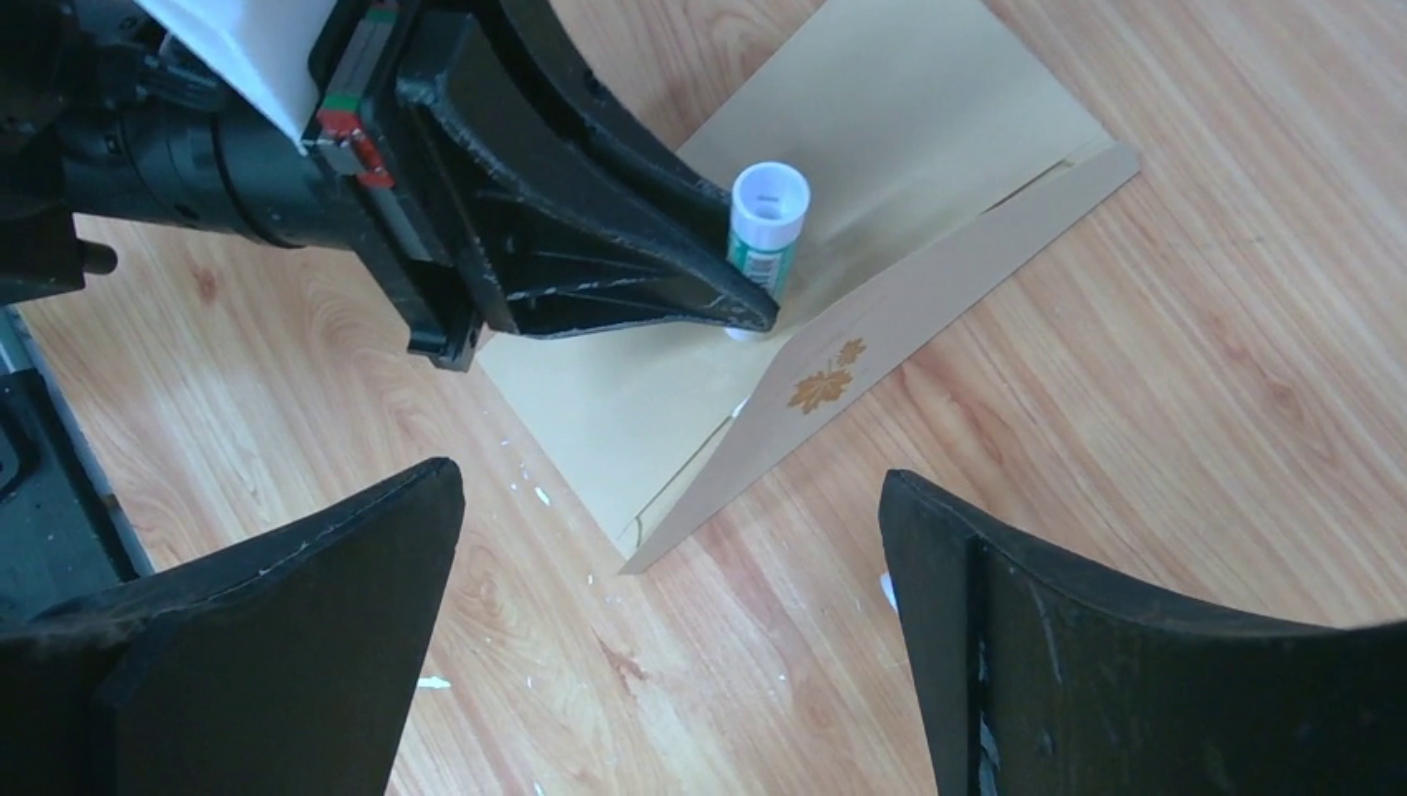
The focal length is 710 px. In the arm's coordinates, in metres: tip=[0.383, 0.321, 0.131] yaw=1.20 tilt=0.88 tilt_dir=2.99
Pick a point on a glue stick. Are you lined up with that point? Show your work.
Glue stick: pixel (767, 223)
Spot straight below the gripper: (753, 440)
Gap right in the picture: about 0.015 m
Gap up in the picture: about 0.061 m
Picture right, in the arm's axes = (cos(yaw), sin(yaw)) = (cos(1.20), sin(1.20)) = (0.362, 0.932)
Picture up, in the arm's axes = (-sin(yaw), cos(yaw)) = (-0.932, 0.362)
Move = gap right * picture right + gap up * picture up = 0.015 * (0.362, 0.932) + 0.061 * (-0.932, 0.362) = (-0.051, 0.036) m
New position = tip + move = (0.383, 0.321) + (-0.051, 0.036) = (0.332, 0.357) m
Length of the move = sqrt((-0.051)^2 + 0.036^2) = 0.062 m
Lined up (within 0.02 m)? 0.062 >= 0.02, so no
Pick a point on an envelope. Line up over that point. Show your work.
Envelope: pixel (896, 133)
Spot straight below the gripper: (753, 440)
Gap right in the picture: about 0.048 m
Gap up in the picture: about 0.103 m
Picture right, in the arm's axes = (cos(yaw), sin(yaw)) = (cos(1.20), sin(1.20)) = (0.362, 0.932)
Picture up, in the arm's axes = (-sin(yaw), cos(yaw)) = (-0.932, 0.362)
Move = gap right * picture right + gap up * picture up = 0.048 * (0.362, 0.932) + 0.103 * (-0.932, 0.362) = (-0.079, 0.082) m
New position = tip + move = (0.383, 0.321) + (-0.079, 0.082) = (0.304, 0.403) m
Length of the move = sqrt((-0.079)^2 + 0.082^2) = 0.114 m
Lined up to begin with (within 0.02 m)? 0.114 >= 0.02, so no
